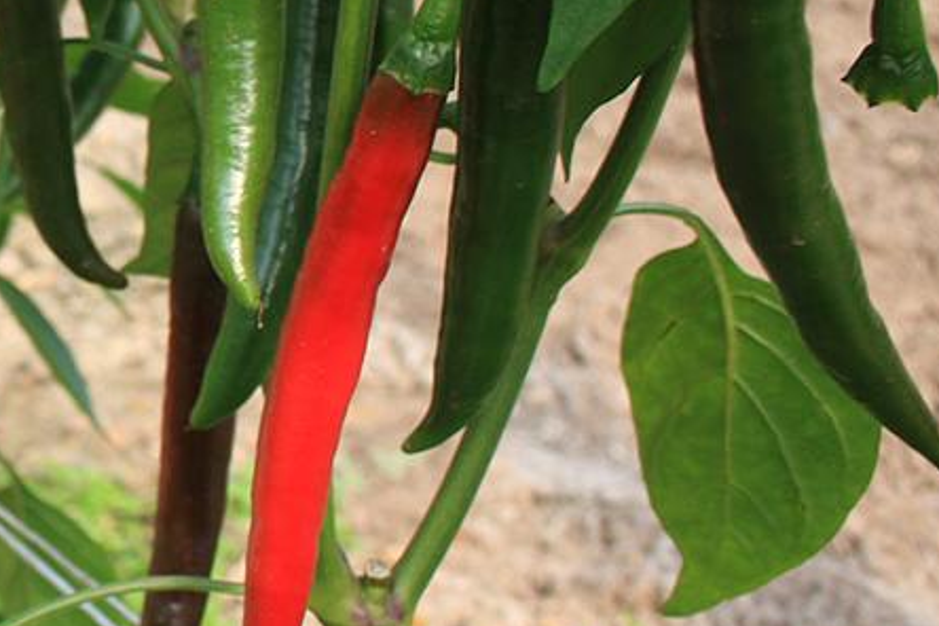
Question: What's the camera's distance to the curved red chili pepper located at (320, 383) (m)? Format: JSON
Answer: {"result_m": 0.546}

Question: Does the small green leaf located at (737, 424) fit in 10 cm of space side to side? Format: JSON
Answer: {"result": true}

